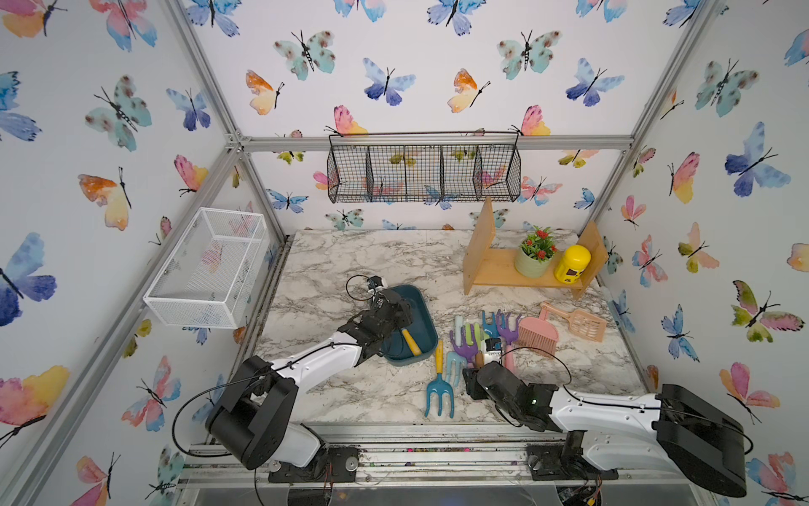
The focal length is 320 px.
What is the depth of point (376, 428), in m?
0.824
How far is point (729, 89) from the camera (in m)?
0.676
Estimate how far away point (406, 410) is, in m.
0.836
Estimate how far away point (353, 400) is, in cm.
84.9
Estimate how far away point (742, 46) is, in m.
0.750
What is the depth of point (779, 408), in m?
0.584
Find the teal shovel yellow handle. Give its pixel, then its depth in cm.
(416, 351), 91.3 cm
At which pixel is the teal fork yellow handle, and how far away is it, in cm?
(440, 388), 85.2 cm
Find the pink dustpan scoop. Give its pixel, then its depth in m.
(593, 328), 0.982 m
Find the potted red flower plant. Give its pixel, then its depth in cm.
(536, 252), 92.1 cm
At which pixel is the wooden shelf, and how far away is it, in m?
(484, 265), 1.047 m
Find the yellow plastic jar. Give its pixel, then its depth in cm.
(577, 258), 92.3 cm
